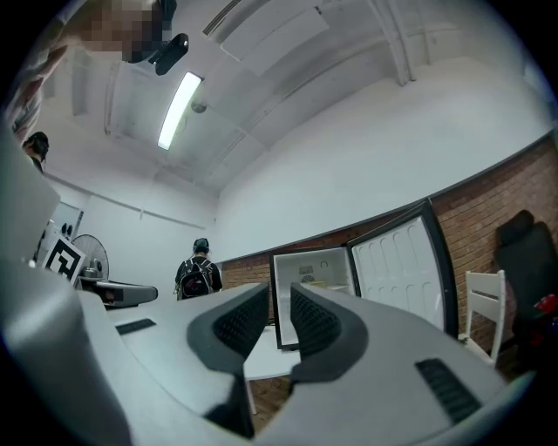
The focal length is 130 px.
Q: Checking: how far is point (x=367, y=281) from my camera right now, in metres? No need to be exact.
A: 0.47
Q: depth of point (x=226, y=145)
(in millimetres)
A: 1917
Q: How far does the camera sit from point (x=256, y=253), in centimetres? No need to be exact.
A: 166
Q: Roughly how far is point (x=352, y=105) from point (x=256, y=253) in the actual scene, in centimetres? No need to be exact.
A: 223
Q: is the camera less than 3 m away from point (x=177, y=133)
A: yes
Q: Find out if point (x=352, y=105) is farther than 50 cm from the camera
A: yes
